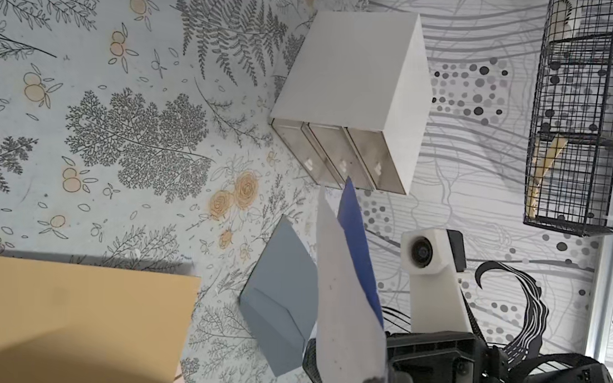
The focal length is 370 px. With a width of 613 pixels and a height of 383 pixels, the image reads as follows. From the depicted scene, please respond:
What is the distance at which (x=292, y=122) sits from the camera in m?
0.449

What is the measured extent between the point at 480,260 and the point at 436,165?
18.0cm

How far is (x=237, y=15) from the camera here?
0.393m

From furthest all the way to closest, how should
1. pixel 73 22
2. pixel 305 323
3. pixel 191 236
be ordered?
pixel 305 323, pixel 191 236, pixel 73 22

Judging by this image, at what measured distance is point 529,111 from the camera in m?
0.576

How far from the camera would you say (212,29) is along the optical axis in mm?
371

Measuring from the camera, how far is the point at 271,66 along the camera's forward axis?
1.480ft

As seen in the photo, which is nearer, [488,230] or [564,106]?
[564,106]

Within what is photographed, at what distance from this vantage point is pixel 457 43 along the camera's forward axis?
63.3 centimetres

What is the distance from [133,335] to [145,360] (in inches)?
1.02

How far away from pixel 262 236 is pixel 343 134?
0.523 feet

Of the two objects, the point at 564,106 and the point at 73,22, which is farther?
the point at 564,106

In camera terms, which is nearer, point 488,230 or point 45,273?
point 45,273

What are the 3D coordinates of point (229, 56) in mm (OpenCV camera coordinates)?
(-72, -127, 393)

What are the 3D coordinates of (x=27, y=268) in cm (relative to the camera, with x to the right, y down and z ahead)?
(-17.2, 4.5, 28.0)

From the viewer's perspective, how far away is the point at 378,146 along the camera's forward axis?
421mm

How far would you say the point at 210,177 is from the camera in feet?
1.312

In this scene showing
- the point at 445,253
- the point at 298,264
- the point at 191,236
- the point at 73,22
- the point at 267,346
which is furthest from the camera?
the point at 298,264

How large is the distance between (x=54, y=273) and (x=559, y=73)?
0.667m

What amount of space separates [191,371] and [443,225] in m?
0.453

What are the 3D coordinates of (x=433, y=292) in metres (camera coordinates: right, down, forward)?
(0.092, 0.068, 0.259)

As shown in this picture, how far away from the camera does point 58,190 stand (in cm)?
29.0

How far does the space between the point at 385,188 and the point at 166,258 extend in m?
0.275
